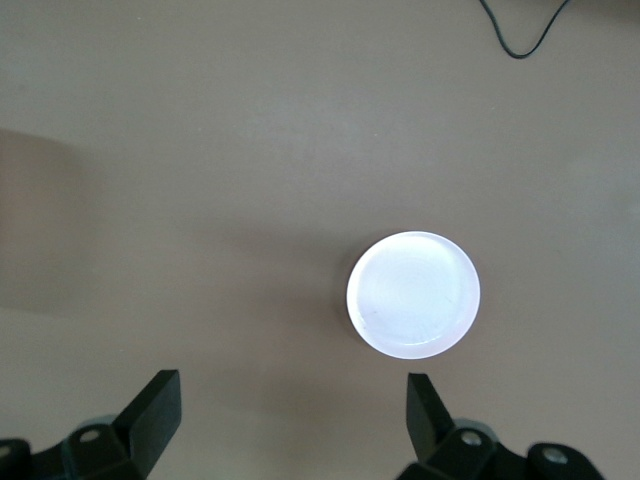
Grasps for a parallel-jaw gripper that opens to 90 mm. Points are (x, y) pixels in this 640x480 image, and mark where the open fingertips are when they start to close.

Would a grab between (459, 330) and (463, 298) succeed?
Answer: No

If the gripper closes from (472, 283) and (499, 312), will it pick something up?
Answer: No

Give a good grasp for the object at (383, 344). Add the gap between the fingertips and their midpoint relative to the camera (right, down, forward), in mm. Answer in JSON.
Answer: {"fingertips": [[434, 320], [462, 347]], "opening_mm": 59, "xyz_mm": [183, 134, 561]}

